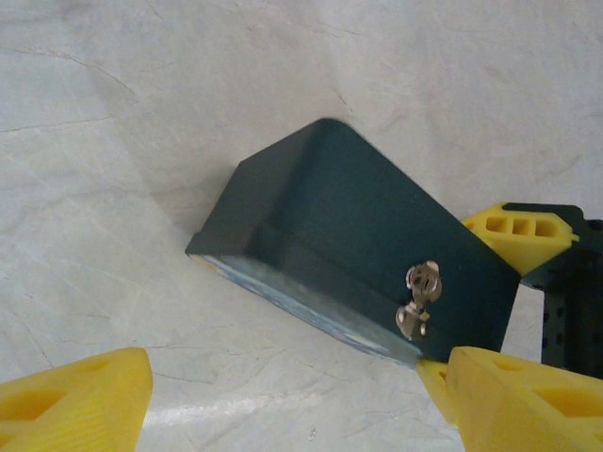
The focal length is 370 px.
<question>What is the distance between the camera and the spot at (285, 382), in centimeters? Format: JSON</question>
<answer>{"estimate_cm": 29.8}</answer>
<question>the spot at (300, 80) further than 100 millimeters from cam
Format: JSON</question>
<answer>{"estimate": true}</answer>
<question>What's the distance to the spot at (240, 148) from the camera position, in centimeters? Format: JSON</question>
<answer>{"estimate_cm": 27.3}</answer>
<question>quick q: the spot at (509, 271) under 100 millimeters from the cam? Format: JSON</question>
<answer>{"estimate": false}</answer>
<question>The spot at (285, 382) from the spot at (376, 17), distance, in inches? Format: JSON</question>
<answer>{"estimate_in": 12.6}</answer>
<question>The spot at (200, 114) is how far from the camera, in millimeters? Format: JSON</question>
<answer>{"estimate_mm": 260}</answer>
